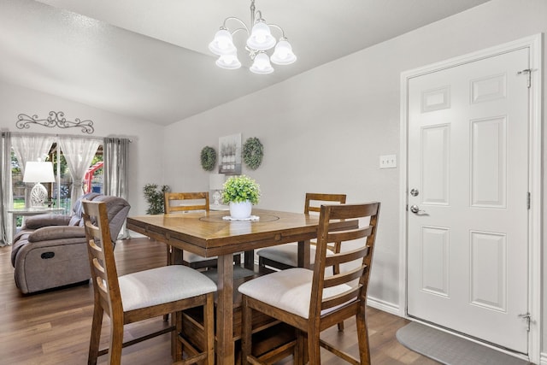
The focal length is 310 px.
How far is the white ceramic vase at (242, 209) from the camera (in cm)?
202.3
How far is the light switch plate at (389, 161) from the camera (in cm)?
267.4
